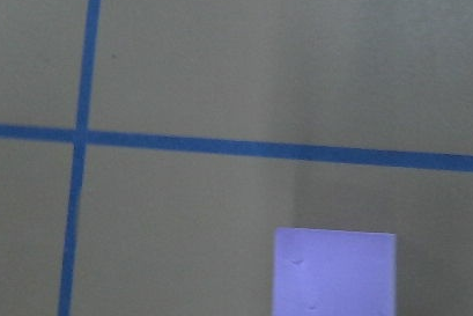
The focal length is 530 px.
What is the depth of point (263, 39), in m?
0.328
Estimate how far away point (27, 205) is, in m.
0.361
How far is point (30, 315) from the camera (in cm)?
35.5
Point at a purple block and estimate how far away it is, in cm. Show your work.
Position in the image: (333, 274)
Edge pixels: (273, 287), (394, 294)
Size in pixels = √((394 − 273)² + (294 − 287)²) = 121 px
Actual size ≈ 5.6 cm
Depth = focal length × actual size / size in pixels = 530 × 5.6 / 121 = 24.5 cm
